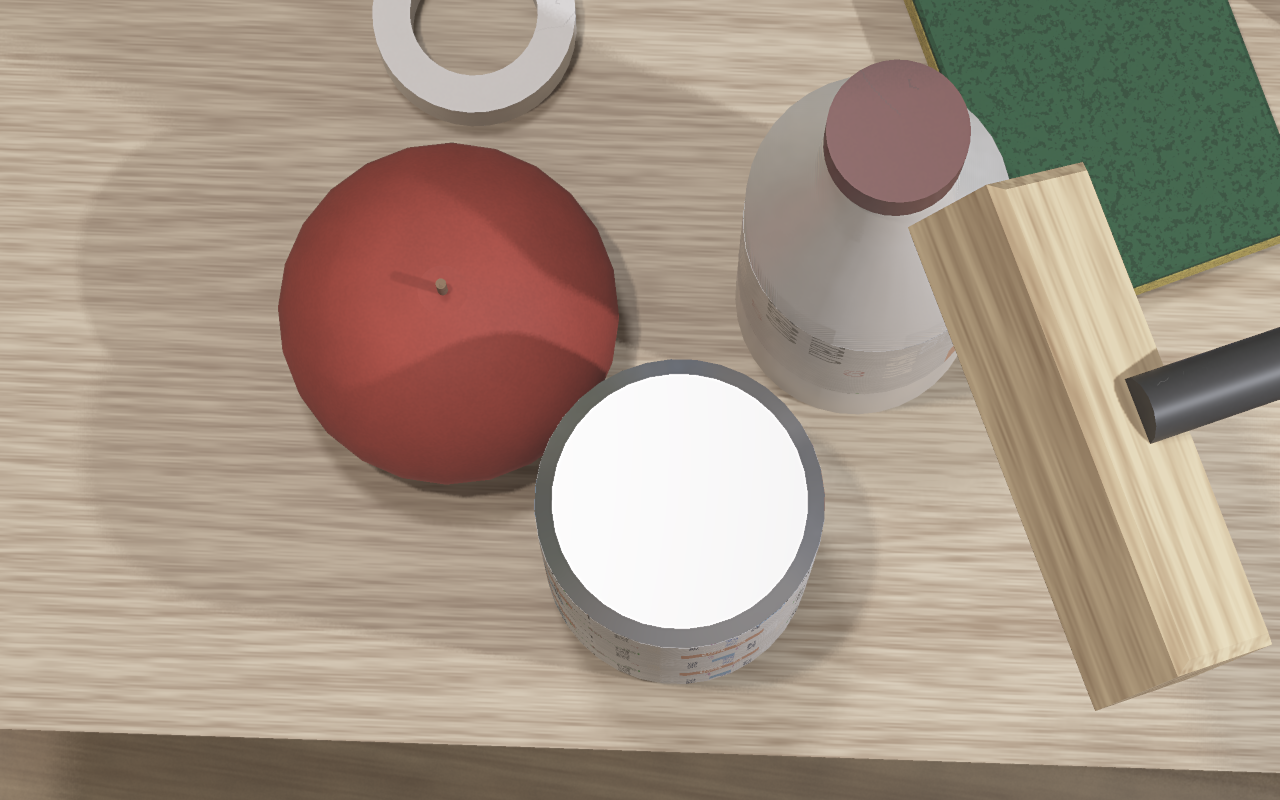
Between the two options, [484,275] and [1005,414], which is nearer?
[1005,414]

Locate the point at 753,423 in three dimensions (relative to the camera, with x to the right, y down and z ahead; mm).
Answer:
(26, 5, 1146)

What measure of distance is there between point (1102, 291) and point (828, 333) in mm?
274

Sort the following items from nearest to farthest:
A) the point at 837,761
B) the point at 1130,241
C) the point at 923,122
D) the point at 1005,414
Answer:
the point at 1005,414, the point at 923,122, the point at 1130,241, the point at 837,761

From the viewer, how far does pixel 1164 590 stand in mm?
856

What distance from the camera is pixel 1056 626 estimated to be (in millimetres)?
1262

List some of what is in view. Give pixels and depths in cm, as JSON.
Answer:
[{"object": "can", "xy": [679, 519], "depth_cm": 114.3}]

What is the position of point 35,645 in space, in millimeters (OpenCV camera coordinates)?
(-151, 61, 1262)

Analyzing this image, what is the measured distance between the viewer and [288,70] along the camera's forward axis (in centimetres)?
128.1

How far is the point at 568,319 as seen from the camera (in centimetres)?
120.6

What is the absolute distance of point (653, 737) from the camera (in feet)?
4.13

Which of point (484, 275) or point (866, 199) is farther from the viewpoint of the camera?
point (484, 275)

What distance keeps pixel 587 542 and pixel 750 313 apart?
0.322 feet

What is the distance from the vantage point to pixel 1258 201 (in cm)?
125.1

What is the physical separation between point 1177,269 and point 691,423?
164 mm

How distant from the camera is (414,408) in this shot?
47.29 inches

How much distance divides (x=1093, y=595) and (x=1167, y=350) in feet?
1.35

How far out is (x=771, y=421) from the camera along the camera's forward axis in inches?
45.12
